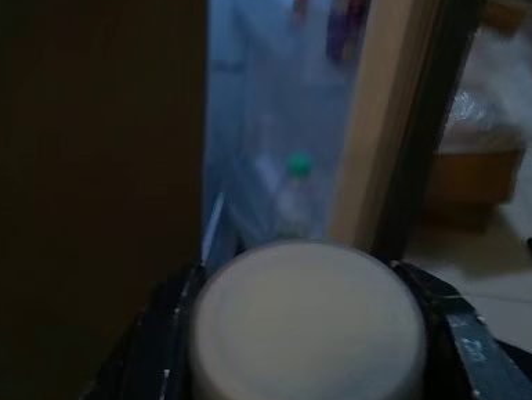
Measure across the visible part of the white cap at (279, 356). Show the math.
True span ≈ 3.3 cm
Opposite edges: (191, 345), (420, 375)
Span in pixels = √((420 - 191)² + (375 - 345)²) = 231 px
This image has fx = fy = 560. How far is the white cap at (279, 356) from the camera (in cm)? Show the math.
Distance = focal length × true span / span in pixels = 560 × 3.3 / 231 = 8.0 cm
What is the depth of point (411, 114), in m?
0.562
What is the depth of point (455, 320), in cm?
8.2
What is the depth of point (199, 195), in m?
0.634
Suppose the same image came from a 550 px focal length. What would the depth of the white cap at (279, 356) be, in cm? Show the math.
Distance = focal length × true span / span in pixels = 550 × 3.3 / 231 = 7.9 cm
